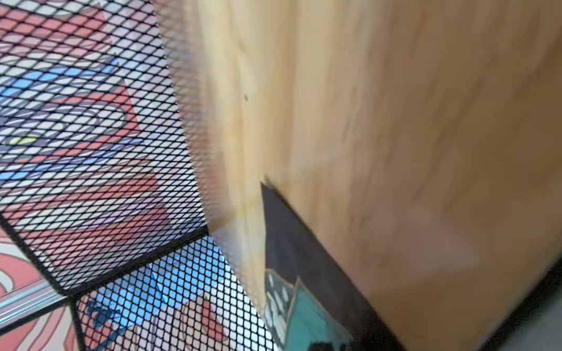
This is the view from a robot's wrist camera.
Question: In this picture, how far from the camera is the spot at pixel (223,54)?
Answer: around 0.105 m

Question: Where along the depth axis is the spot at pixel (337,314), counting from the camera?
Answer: around 0.096 m

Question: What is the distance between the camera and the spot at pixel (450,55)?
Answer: around 0.041 m

